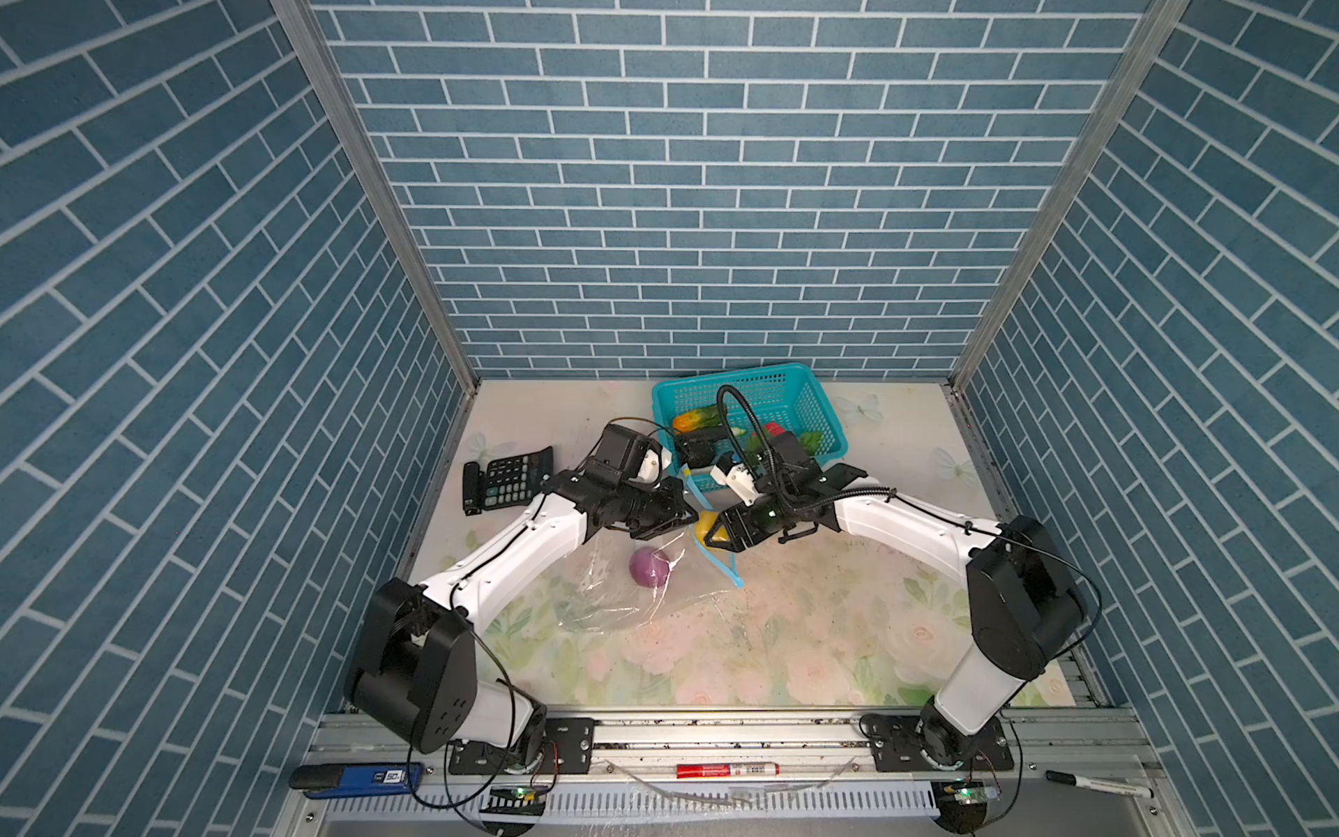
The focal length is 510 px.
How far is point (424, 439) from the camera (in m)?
1.075
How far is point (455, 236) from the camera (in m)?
0.984
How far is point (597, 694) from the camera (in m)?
0.804
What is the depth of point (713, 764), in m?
0.729
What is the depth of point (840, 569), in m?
0.937
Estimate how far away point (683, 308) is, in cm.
110.7
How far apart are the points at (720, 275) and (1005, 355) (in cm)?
64.1
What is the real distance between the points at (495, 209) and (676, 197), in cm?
33.4
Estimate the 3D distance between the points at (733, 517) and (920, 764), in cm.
44.0
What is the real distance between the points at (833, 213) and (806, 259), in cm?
10.2
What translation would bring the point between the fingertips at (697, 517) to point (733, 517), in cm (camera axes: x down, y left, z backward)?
-0.9, -5.3, 5.2
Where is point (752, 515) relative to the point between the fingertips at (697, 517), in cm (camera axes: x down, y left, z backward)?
-1.2, -8.2, 4.7
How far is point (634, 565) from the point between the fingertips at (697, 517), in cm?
14.8
